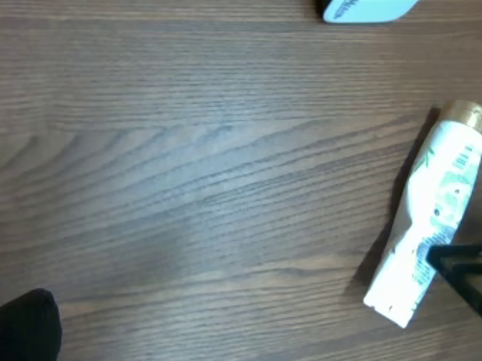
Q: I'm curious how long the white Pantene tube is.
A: 214 millimeters
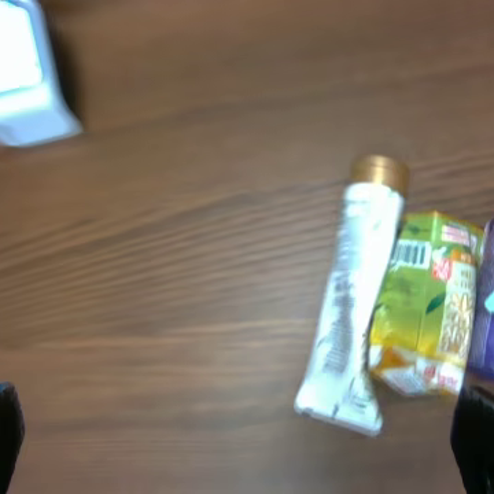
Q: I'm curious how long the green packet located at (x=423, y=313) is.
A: 137 millimeters
